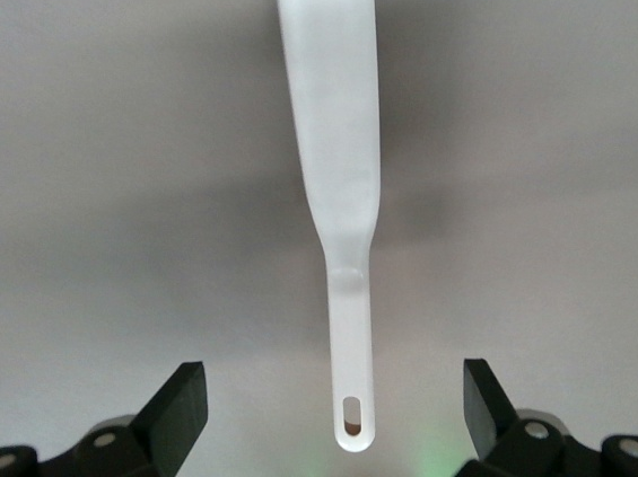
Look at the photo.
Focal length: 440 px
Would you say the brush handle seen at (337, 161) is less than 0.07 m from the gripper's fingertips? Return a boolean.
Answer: false
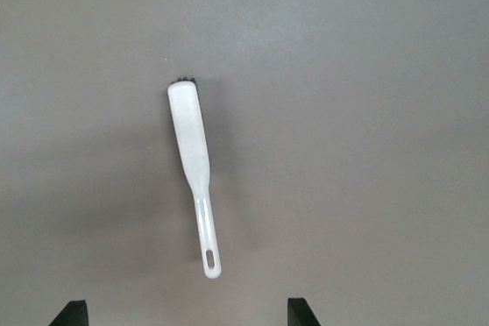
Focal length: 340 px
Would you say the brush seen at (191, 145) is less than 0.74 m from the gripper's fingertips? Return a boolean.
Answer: true
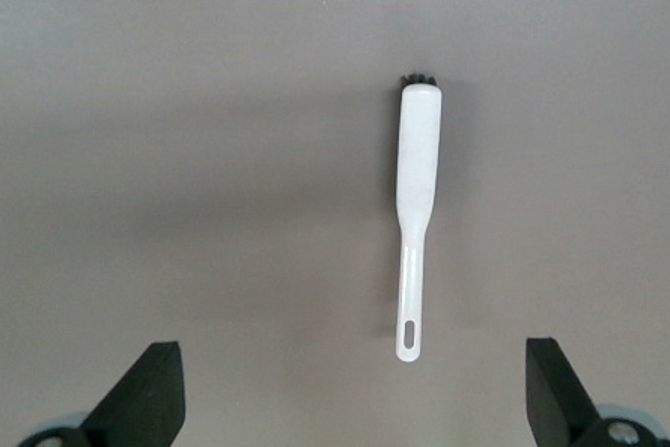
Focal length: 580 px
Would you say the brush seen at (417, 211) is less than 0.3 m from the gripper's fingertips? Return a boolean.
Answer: false
